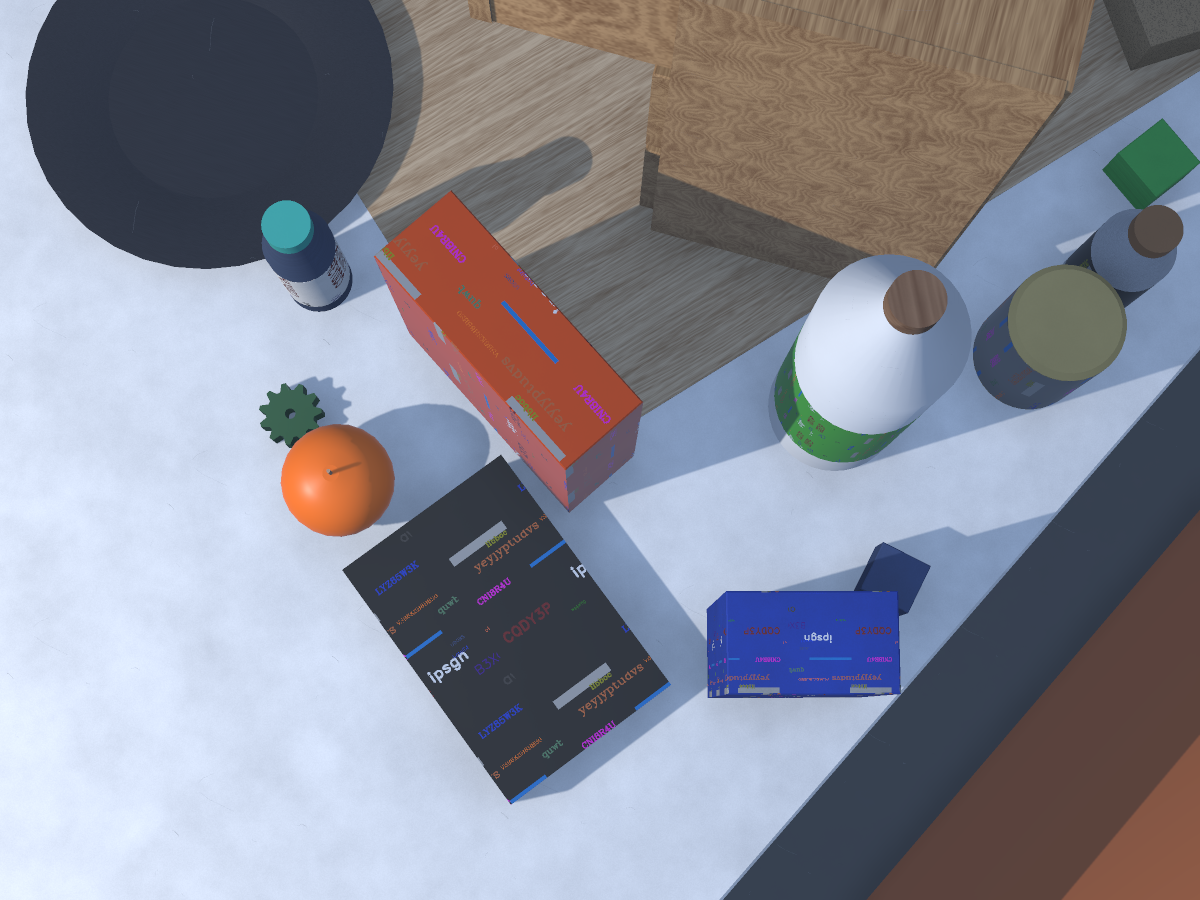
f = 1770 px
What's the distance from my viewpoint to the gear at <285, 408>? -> about 1.179 metres
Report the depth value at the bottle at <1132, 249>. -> about 1.087 metres
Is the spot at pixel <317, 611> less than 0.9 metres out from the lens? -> no
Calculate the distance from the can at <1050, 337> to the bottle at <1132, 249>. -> about 0.073 metres
